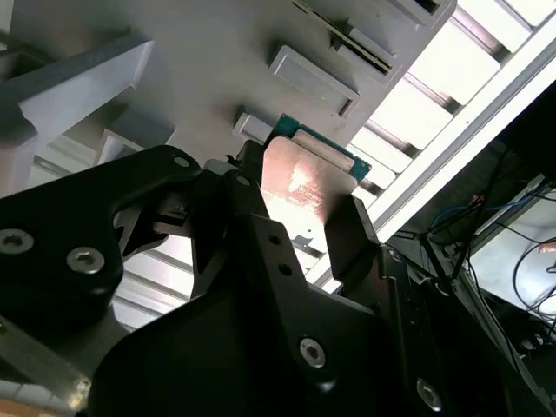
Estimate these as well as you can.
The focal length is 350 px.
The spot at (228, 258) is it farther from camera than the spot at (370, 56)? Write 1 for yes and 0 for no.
0
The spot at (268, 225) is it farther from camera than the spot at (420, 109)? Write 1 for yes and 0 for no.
0
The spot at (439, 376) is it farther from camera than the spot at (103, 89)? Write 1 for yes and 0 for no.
0
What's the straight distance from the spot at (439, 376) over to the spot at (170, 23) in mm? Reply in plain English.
Roughly 217 mm.
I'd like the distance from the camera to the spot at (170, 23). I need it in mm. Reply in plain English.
Around 202 mm.
